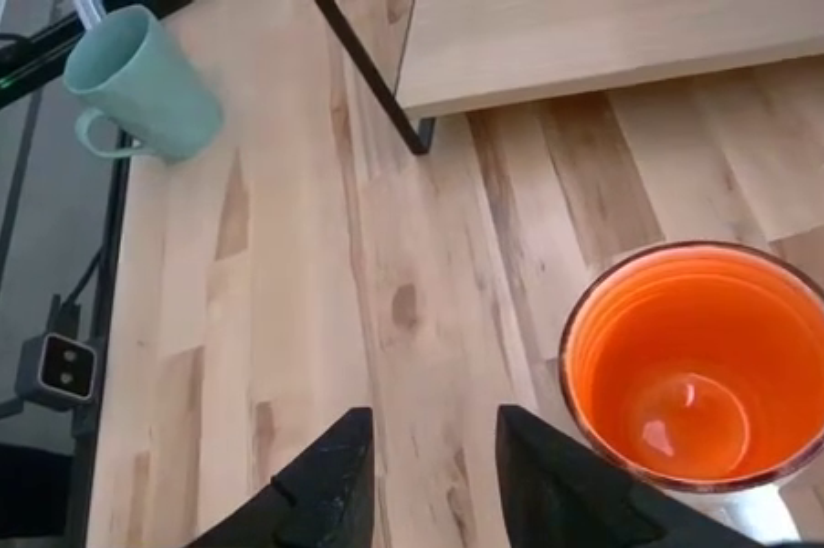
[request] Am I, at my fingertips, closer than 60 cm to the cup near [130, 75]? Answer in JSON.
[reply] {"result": true}
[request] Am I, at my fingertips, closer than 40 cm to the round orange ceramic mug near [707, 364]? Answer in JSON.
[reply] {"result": true}
